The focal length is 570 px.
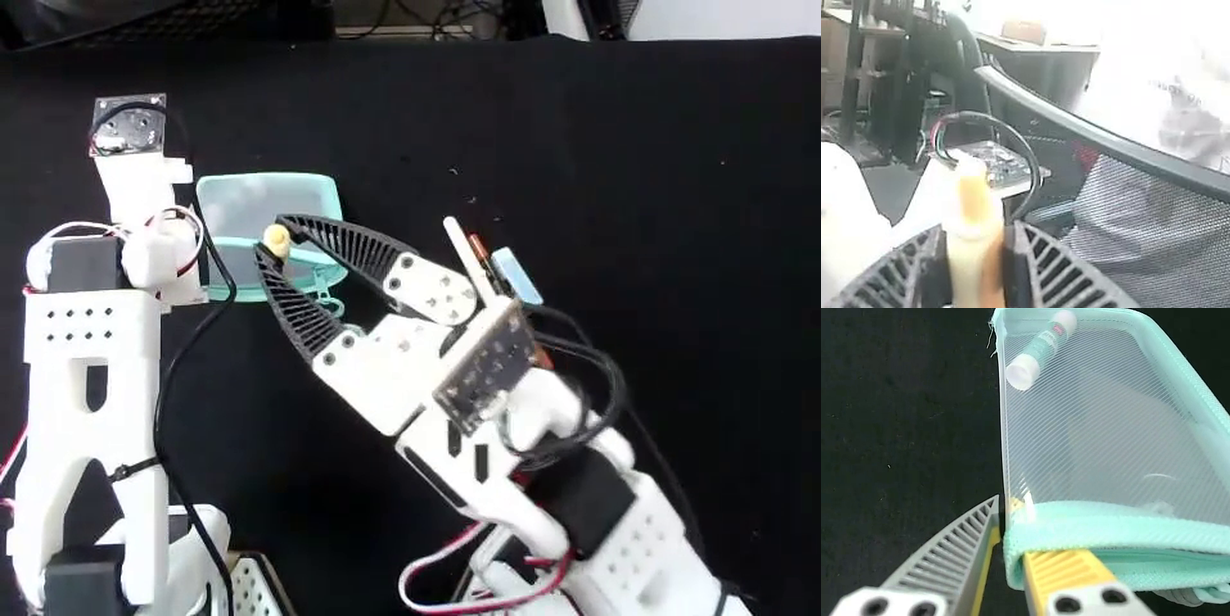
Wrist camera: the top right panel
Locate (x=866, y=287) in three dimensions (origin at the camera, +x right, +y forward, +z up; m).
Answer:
(-0.029, 0.104, -0.024)

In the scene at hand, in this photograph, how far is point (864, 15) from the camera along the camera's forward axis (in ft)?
6.639

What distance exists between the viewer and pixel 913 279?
0.355ft

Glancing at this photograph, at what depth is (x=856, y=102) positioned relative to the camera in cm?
220.7

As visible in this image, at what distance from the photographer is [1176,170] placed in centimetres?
57.1

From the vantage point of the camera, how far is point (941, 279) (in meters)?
0.119

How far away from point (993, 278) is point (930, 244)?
0.016 meters

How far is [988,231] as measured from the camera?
0.121 meters

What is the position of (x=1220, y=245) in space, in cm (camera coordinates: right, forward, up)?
(22.1, 65.5, -10.4)

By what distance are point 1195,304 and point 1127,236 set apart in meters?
0.110

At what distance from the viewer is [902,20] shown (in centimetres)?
203.3

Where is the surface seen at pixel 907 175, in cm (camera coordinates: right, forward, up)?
(-15.8, 75.6, -2.8)

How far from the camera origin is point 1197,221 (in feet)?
2.168

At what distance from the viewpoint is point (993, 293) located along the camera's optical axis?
12.7cm
